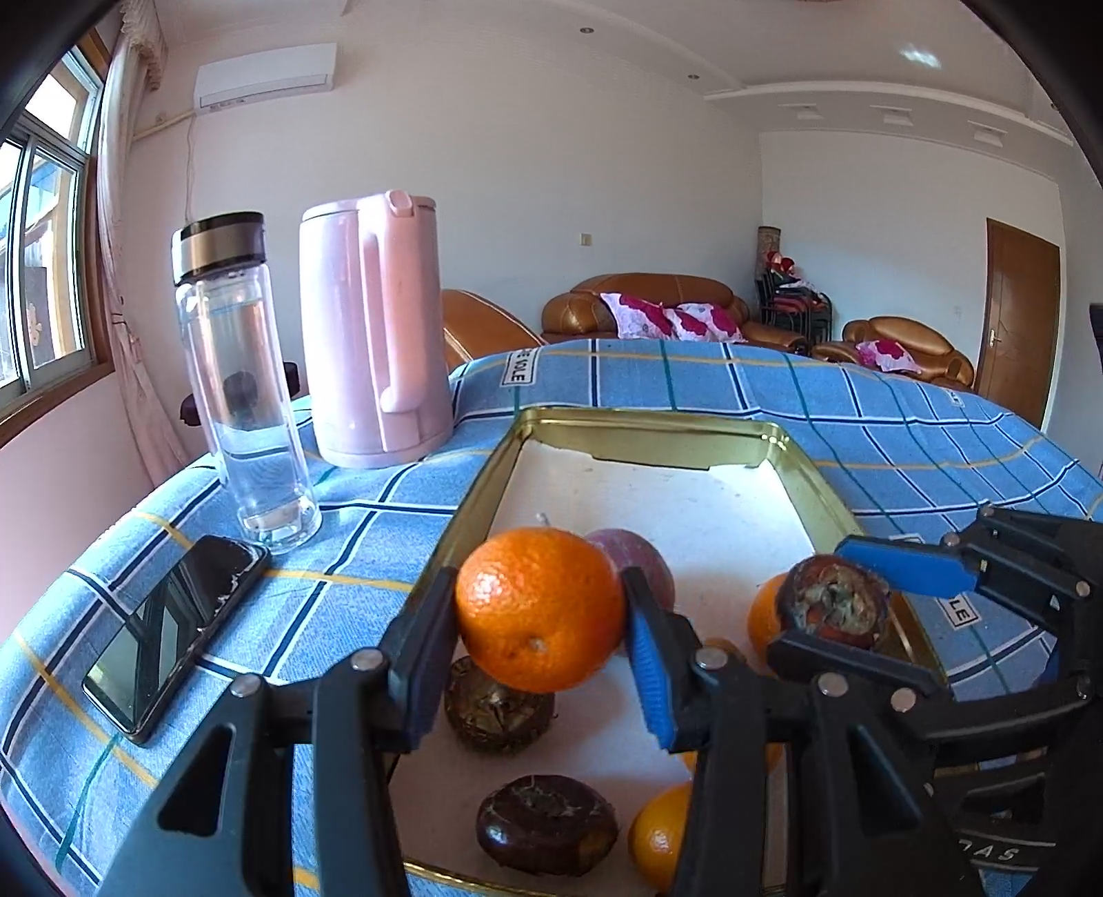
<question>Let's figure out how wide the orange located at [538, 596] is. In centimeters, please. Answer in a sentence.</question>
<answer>I'd estimate 4.2 centimetres.</answer>
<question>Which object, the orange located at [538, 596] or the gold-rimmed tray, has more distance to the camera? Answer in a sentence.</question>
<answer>The gold-rimmed tray is more distant.</answer>
